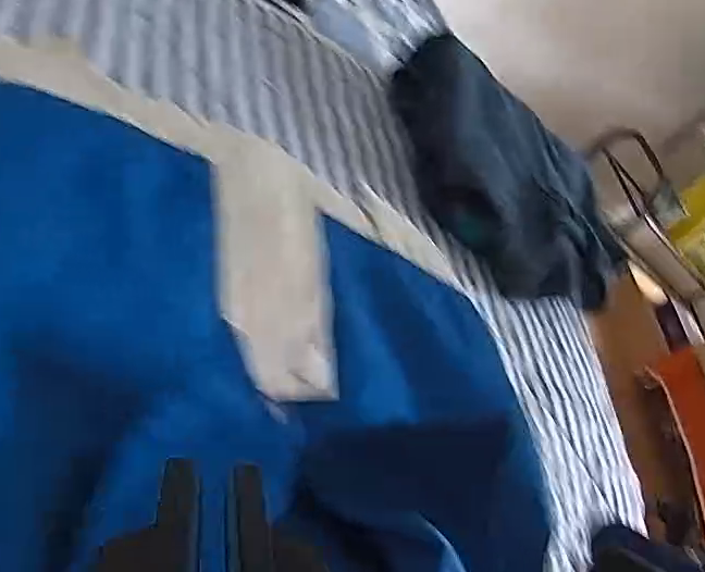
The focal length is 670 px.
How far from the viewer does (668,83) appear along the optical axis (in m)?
2.315

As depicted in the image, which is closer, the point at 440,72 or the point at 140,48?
the point at 140,48

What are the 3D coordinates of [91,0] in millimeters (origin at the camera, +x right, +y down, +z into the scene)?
(-170, -199, 412)

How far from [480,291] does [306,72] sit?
0.238 metres

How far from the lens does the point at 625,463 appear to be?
63.9 cm

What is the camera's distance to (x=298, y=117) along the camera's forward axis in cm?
51.6

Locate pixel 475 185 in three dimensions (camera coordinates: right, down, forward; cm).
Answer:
(10.5, -8.4, 56.1)

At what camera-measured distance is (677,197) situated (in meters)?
2.217

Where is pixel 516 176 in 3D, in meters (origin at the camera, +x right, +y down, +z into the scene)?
(0.156, -0.102, 0.623)

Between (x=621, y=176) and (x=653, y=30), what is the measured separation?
1.759 feet

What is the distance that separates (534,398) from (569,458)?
0.205 feet

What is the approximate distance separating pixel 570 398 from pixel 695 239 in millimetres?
2179

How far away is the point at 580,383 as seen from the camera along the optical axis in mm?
644

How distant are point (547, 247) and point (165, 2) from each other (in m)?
0.393

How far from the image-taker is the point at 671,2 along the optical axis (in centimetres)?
202.4

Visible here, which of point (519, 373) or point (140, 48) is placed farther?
point (519, 373)

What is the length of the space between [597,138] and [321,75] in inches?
86.48

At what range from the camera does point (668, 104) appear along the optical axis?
2.410 m

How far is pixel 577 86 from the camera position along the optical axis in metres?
2.283

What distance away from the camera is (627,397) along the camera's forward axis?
183.5cm
